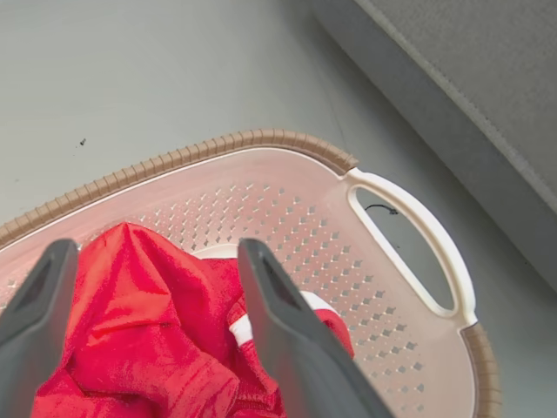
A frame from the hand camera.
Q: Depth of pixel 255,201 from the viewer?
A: Looks like 31.8 centimetres.
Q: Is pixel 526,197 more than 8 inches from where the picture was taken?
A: Yep.
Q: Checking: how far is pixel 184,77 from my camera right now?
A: It's about 50.0 centimetres away.
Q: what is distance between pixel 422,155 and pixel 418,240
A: About 11.1 centimetres, straight-line.
